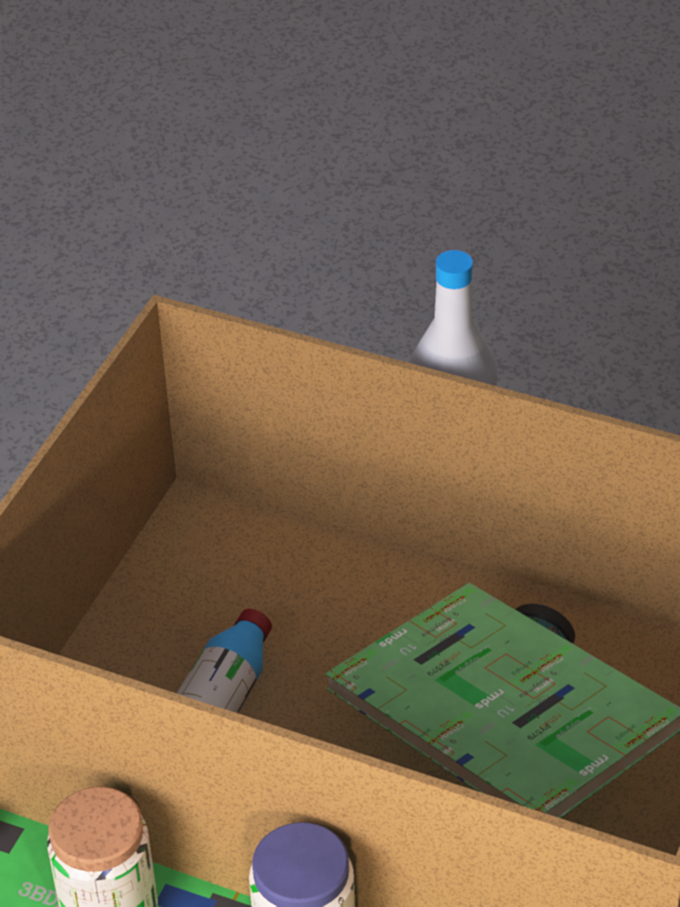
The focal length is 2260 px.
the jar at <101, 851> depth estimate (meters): 1.67
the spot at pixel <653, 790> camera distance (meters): 1.84
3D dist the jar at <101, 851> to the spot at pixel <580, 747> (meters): 0.38
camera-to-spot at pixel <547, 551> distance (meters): 1.96
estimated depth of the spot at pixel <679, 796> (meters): 1.83
